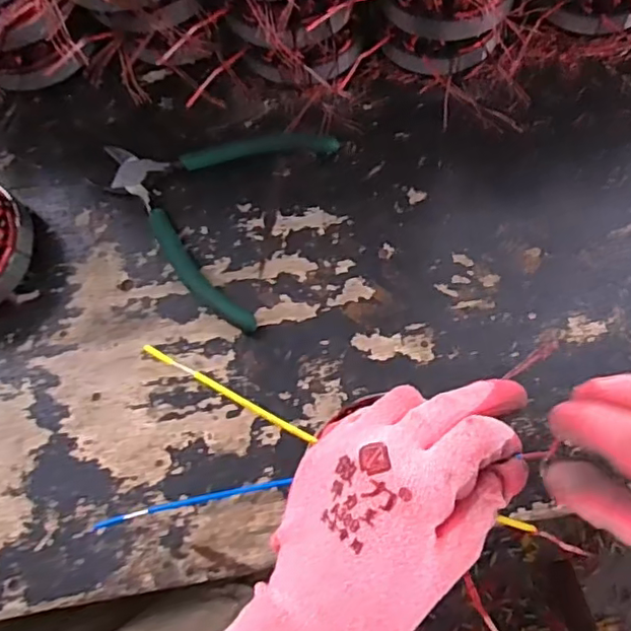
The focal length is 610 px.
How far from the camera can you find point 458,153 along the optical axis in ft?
1.221

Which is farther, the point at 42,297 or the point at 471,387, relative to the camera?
the point at 42,297

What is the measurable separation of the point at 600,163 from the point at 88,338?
0.329m

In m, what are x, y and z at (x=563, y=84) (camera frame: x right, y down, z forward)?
(0.166, -0.155, 0.372)

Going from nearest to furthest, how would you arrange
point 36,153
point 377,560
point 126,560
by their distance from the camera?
point 377,560 → point 126,560 → point 36,153

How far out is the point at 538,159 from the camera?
0.363 metres

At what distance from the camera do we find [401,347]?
0.348 metres

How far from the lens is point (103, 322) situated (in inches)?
15.00

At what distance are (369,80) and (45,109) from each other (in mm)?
219

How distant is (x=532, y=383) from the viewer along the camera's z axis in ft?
1.083

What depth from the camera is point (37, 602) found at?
0.344 m

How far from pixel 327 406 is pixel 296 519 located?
0.269ft

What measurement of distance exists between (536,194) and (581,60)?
0.107 m

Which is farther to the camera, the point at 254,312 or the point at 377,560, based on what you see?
the point at 254,312

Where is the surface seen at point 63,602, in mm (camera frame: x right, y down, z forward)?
(-122, 141, 342)

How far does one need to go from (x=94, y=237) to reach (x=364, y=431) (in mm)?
227

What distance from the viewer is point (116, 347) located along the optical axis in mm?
376

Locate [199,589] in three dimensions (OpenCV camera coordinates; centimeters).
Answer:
(-7.2, 17.9, 43.8)

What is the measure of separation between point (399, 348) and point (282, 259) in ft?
0.298

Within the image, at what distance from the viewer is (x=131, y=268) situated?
1.277 feet

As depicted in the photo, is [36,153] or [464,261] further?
[36,153]

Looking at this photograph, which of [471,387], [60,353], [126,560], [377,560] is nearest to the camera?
[377,560]

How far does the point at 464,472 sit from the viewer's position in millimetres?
250
